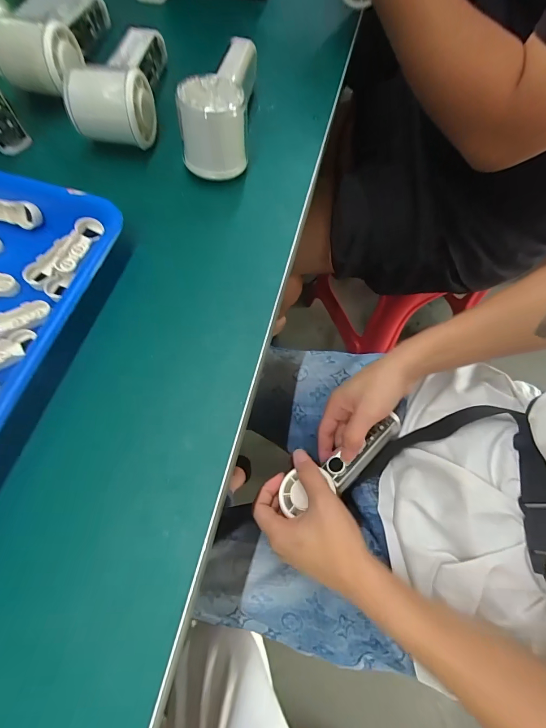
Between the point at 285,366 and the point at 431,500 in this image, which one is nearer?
the point at 431,500

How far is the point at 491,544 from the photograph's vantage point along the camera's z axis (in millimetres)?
292

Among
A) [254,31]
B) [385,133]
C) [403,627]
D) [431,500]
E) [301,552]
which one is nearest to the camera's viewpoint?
[403,627]

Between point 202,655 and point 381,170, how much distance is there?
31.22 inches

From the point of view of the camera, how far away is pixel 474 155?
0.348 meters

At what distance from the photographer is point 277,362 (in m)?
0.486

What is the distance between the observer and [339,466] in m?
0.359

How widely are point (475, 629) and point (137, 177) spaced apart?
456 mm

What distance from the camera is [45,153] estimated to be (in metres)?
0.321

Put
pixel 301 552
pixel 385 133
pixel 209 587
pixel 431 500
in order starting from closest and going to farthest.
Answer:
pixel 301 552 → pixel 431 500 → pixel 209 587 → pixel 385 133

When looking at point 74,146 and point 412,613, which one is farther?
point 74,146

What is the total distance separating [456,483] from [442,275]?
0.363m

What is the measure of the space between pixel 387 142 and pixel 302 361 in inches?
15.47

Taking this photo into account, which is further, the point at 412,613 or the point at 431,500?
the point at 431,500

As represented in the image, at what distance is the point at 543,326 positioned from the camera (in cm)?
31.7

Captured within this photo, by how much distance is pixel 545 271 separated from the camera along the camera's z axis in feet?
1.054

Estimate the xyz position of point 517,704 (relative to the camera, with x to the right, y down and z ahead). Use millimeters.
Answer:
(154, 213, 216)

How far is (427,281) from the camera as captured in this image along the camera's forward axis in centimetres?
56.9

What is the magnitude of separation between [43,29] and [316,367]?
42.2 centimetres

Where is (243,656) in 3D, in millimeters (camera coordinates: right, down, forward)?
(-38, 397, 483)

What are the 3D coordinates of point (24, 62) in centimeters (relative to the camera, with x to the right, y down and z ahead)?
(-21.9, -26.8, 31.5)

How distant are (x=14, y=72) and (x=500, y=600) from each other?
2.057 feet

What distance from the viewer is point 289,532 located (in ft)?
1.008
